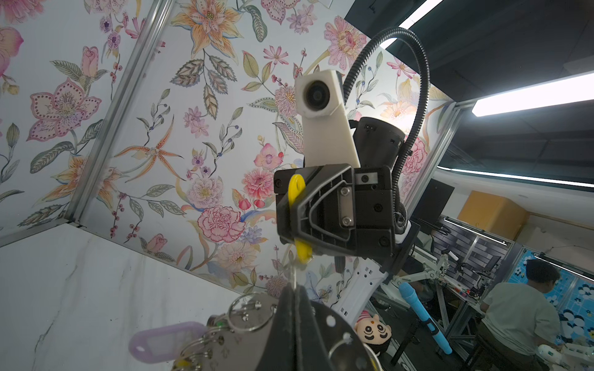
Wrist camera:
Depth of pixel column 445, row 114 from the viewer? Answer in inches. 31.9 in
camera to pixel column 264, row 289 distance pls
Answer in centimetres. 80.0 cm
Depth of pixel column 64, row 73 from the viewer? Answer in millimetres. 468 mm
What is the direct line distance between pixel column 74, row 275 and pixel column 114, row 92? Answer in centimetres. 47.3 cm
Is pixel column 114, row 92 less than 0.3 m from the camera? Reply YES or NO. NO
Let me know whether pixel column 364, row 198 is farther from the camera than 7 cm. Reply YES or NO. YES
